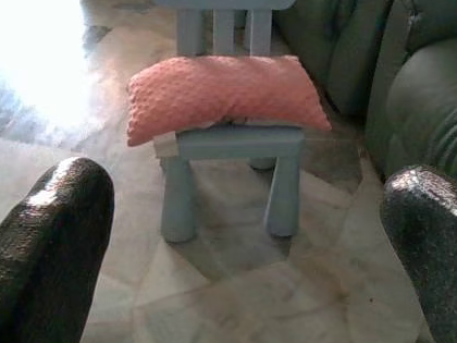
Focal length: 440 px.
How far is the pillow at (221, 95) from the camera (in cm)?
97.1
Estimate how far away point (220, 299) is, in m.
0.97
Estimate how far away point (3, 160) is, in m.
1.30
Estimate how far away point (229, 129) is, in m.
0.94
